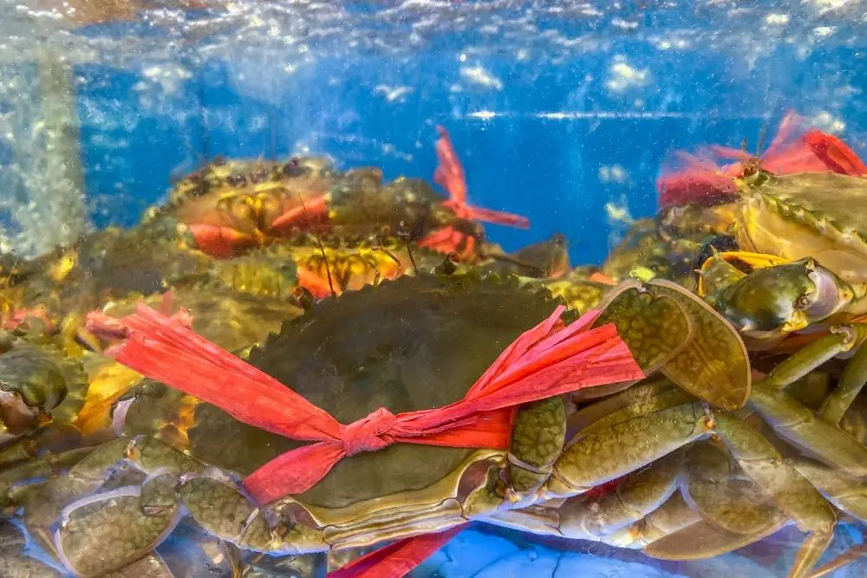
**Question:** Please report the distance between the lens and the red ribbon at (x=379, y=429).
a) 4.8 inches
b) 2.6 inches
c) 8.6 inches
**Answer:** c) 8.6 inches

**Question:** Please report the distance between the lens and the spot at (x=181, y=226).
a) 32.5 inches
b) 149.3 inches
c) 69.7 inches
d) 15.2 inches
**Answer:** d) 15.2 inches

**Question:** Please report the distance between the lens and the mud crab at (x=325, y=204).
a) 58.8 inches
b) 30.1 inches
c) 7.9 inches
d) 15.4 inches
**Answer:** d) 15.4 inches

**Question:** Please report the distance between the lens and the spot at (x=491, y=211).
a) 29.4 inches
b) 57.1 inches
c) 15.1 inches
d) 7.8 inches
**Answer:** c) 15.1 inches

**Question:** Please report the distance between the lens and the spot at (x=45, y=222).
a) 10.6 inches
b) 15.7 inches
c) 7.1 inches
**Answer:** b) 15.7 inches

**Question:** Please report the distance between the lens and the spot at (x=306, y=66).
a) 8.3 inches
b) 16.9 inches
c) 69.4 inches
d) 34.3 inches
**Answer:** b) 16.9 inches

